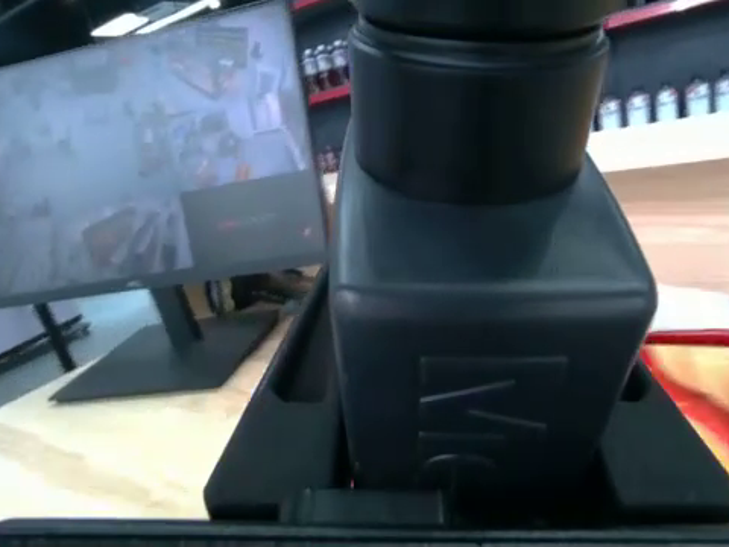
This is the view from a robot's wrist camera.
Prompt: what is distance of the point at column 129, row 180 to the camera
A rough figure will do.
Response: 58 centimetres

Prompt: Let me know the depth of the point at column 228, row 331. A rough figure will do.
Response: 65 centimetres

Prompt: What's the distance to the point at column 687, row 201 from the camera position? A rough figure will do.
Response: 42 centimetres

Prompt: Distance from camera to the point at column 401, row 303: does it exceed 2.8 centimetres? Reply YES or NO.
Response: YES

Prompt: Report the depth value at the point at column 129, row 96. A rough figure will do.
Response: 57 centimetres

Prompt: Can you measure the point at column 129, row 180 to the point at column 401, row 303? A rough figure will do.
Response: 60 centimetres

Prompt: What's the distance between the point at column 687, row 201 and the point at column 459, row 230? A rough figure will do.
Response: 46 centimetres

Prompt: How far does the camera sit from the point at column 459, row 230? A rough figure will do.
Response: 6 centimetres

